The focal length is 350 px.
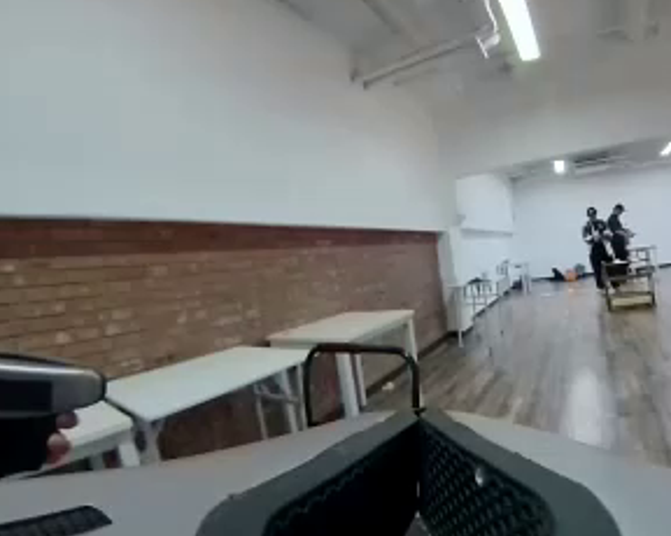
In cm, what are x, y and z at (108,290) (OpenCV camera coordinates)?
(-99.3, 10.4, 148.1)

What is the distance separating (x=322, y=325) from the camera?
7.524ft

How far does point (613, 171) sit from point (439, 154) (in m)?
2.96

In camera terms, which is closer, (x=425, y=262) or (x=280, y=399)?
(x=280, y=399)

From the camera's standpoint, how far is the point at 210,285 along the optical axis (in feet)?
6.20

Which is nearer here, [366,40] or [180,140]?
[180,140]

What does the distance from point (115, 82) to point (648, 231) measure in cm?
631.8

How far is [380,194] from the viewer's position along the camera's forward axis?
3011 mm

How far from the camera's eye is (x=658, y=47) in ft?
7.66

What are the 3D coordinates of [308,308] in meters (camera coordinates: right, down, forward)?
(-0.185, 0.278, 2.440)

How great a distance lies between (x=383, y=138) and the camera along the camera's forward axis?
123.68 inches

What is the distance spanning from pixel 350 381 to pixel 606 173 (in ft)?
17.00

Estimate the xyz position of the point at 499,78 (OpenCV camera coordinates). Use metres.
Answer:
(1.893, -2.299, 3.554)

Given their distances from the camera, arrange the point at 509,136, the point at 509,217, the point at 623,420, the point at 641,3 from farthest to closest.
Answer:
the point at 509,217 → the point at 509,136 → the point at 641,3 → the point at 623,420

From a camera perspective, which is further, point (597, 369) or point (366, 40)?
point (366, 40)

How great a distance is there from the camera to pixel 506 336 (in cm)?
379.5

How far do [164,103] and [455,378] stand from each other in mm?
2839

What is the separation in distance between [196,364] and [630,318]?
4.37 metres

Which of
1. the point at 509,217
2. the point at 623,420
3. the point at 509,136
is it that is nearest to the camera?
the point at 623,420

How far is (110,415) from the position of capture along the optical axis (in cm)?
101.0

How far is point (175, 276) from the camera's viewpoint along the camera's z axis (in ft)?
5.72

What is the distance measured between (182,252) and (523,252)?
5288 mm

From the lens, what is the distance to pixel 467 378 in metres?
2.81
